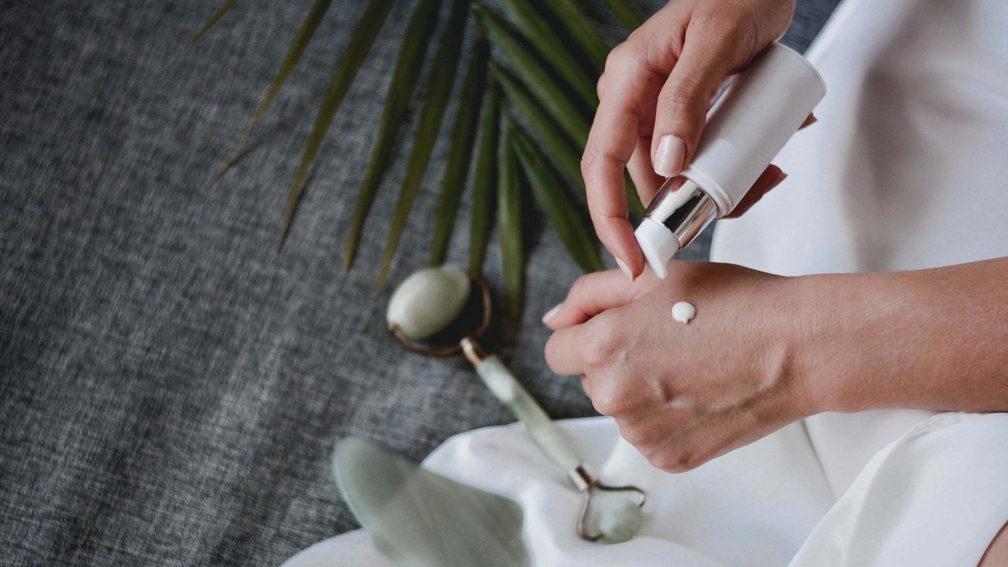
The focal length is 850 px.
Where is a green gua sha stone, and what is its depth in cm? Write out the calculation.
Location: (427, 512)
Endpoints: (333, 463), (530, 560)
Apparent span = sqrt((530 - 333)^2 + (560 - 463)^2) = 220 px
True span: about 7.9 cm
Depth = focal length * true span / apparent span = 850 * 7.9 / 220 = 30.5 cm
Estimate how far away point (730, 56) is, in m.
0.252
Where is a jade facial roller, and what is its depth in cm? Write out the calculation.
Location: (442, 310)
Endpoints: (408, 277), (632, 536)
Apparent span = sqrt((632 - 408)^2 + (536 - 277)^2) = 342 px
True span: about 13.6 cm
Depth = focal length * true span / apparent span = 850 * 13.6 / 342 = 33.8 cm
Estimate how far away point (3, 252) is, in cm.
33.3
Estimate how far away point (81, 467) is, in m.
0.311
